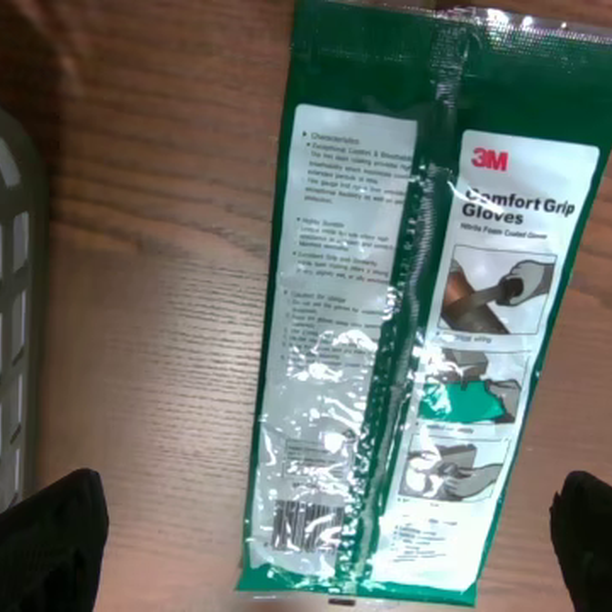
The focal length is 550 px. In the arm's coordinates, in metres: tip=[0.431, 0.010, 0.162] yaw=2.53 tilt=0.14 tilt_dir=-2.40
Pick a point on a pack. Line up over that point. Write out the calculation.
Pack: at (439, 306)
Going straight down, the gripper lands at: (310, 269)
Offset right in the image: about 0.057 m
Offset up in the image: about -0.015 m
Image right, in the arm's axes = (cos(yaw), sin(yaw)) = (cos(2.53), sin(2.53)) = (-0.819, 0.574)
Image up, in the arm's axes = (-sin(yaw), cos(yaw)) = (-0.574, -0.819)
Move = offset right * image right + offset up * image up = 0.057 * (-0.819, 0.574) + (-0.015) * (-0.574, -0.819) = (-0.038, 0.045) m
New position = tip + move = (0.431, 0.010) + (-0.038, 0.045) = (0.393, 0.055) m
Length of the move = sqrt((-0.038)^2 + 0.045^2) = 0.059 m
Lined up to begin with (within 0.02 m)? 0.059 >= 0.02, so no
